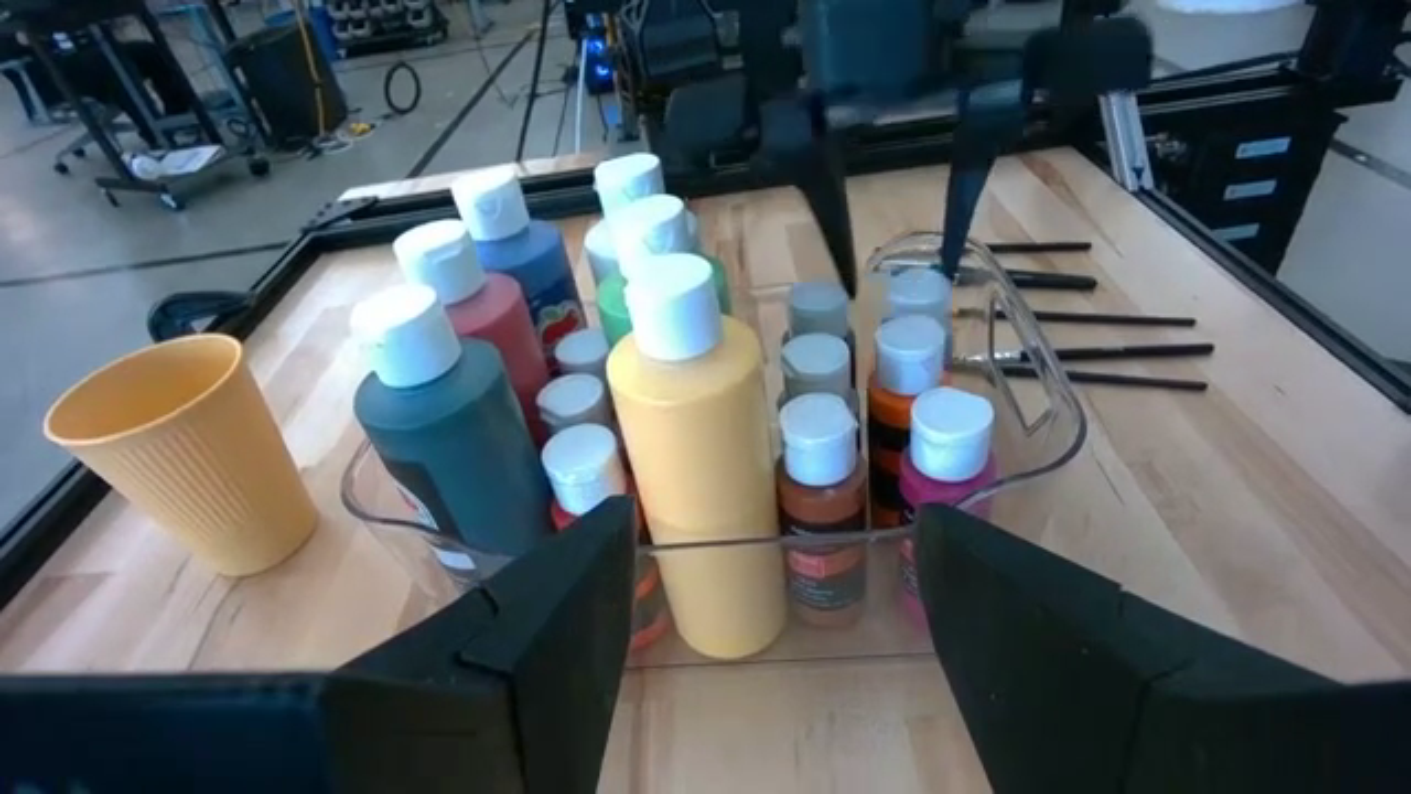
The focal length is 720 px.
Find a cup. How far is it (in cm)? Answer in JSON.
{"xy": [164, 422], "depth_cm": 29.8}
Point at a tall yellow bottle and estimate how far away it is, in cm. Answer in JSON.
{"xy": [688, 360], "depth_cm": 21.3}
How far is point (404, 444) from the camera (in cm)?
22.0
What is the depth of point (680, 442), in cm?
21.5
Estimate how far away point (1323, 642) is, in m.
0.265
